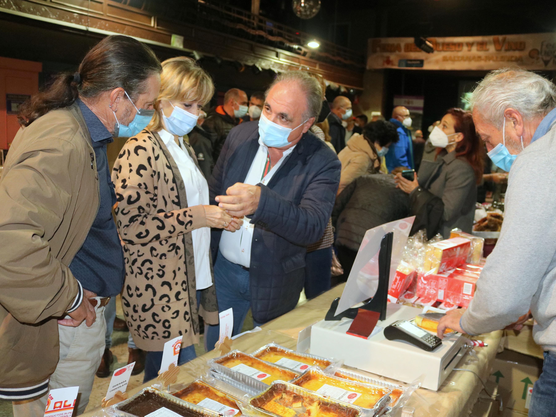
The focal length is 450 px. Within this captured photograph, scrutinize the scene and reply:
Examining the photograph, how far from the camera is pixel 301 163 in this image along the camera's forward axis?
6.94ft

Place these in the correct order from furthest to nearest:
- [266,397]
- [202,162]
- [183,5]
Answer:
[183,5], [202,162], [266,397]

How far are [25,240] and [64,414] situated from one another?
16.3 inches

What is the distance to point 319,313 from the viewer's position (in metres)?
2.02

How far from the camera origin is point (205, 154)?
4739 millimetres

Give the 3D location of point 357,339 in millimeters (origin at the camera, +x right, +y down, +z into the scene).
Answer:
(264, 434, 1503)

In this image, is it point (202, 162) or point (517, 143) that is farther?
point (202, 162)

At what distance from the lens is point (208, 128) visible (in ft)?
17.3

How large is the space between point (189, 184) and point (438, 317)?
1161 millimetres

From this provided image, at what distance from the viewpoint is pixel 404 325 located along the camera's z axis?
153cm

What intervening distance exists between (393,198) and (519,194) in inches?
65.7

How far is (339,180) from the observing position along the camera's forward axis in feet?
7.54

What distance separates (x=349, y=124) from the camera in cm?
845

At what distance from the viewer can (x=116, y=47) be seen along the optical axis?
53.5 inches

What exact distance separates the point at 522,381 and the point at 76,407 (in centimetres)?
213

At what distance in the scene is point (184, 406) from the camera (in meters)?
1.19

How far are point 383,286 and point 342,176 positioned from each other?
225 centimetres

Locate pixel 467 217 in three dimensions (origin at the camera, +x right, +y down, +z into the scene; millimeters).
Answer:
(1250, 58, 2977)

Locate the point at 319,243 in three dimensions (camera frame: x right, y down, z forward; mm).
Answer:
(288, 241, 3108)

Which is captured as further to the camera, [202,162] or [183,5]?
[183,5]

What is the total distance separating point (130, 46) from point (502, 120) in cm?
117

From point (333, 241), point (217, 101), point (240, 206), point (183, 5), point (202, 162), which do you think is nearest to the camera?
point (240, 206)

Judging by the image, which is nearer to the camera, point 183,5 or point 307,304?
point 307,304
